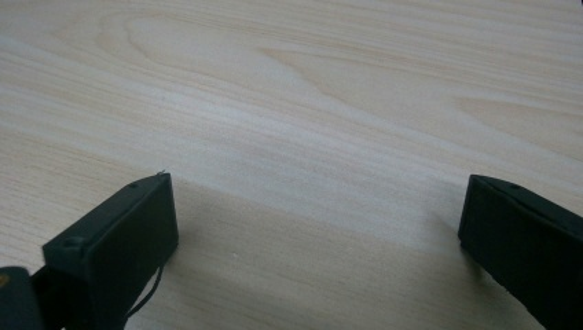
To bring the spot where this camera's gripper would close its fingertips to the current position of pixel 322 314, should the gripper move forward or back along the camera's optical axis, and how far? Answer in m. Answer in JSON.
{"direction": "back", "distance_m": 0.024}

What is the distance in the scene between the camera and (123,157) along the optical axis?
0.11 m

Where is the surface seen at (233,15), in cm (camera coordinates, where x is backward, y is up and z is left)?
(-14.8, 7.4, 2.9)

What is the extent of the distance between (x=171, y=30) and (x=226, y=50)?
3.1 cm

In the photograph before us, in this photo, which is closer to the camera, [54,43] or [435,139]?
[435,139]

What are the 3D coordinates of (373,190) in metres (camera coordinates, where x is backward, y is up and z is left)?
(-0.106, -0.009, -0.029)

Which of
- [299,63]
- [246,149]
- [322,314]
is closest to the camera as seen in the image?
[322,314]

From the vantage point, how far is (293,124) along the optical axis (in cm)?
11.9

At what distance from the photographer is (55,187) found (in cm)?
10.6

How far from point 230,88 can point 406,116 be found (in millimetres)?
74

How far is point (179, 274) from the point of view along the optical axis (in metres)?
0.09

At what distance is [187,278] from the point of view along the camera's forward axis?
93 millimetres

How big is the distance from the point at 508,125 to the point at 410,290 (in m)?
0.08

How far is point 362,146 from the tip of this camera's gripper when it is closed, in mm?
23

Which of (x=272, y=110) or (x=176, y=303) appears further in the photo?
(x=272, y=110)

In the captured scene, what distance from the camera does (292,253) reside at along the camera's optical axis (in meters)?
0.10

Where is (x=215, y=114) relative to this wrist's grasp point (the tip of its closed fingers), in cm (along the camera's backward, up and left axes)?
(-0.9, 2.7, 3.9)

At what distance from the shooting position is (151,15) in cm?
14.9

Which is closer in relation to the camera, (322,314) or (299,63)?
(322,314)

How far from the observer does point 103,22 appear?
14.6cm

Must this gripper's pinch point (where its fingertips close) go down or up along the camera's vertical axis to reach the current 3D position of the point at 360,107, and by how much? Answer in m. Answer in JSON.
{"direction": "up", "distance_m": 0.030}

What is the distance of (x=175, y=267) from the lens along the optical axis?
0.09 metres

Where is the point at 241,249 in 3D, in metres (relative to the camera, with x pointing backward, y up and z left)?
(-0.097, -0.028, 0.016)

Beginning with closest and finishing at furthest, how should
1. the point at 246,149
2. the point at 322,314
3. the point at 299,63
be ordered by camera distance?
the point at 322,314 → the point at 246,149 → the point at 299,63

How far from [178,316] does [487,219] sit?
9.0cm

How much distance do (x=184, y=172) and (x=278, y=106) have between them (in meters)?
0.04

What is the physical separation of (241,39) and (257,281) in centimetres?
10.8
